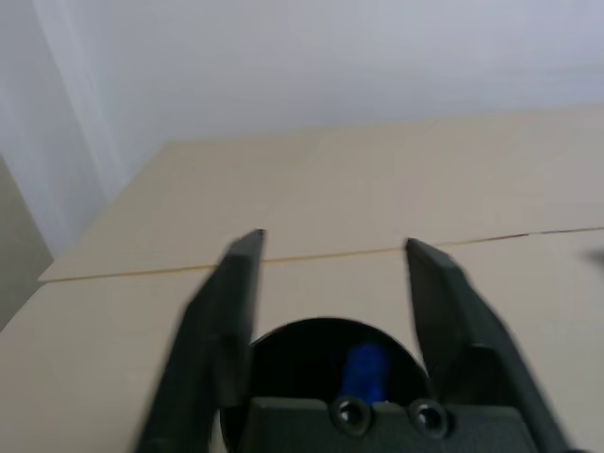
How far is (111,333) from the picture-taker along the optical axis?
1.080 feet

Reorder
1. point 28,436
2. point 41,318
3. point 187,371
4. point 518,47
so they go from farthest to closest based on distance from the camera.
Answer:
point 518,47, point 41,318, point 28,436, point 187,371

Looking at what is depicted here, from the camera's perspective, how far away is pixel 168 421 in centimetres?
6.3

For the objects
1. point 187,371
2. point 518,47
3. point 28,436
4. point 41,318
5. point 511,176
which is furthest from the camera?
point 518,47

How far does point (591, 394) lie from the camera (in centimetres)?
24.9

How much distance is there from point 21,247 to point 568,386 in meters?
0.836

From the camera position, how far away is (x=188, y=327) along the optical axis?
0.082 m

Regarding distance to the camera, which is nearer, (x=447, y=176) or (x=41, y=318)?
(x=41, y=318)

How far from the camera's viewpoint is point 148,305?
35.8 cm

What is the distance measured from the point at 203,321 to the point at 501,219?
429mm

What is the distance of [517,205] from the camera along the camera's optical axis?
449mm

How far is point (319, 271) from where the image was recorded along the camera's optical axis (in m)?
0.393

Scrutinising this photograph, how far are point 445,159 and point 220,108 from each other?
0.454m

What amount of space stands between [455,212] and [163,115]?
607 mm

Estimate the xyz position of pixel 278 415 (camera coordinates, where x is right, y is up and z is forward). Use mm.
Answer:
(-4, -31, 61)

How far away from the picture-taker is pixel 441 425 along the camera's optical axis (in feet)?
0.204

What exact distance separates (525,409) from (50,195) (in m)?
0.877

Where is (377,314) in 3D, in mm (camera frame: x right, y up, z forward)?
(67, -76, 332)

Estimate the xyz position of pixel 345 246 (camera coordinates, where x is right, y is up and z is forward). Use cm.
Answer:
(5.0, -2.0, 42.2)

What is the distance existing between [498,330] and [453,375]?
1.5cm

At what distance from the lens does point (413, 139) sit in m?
0.666

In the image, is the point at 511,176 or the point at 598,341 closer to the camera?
the point at 598,341

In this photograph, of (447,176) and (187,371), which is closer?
(187,371)
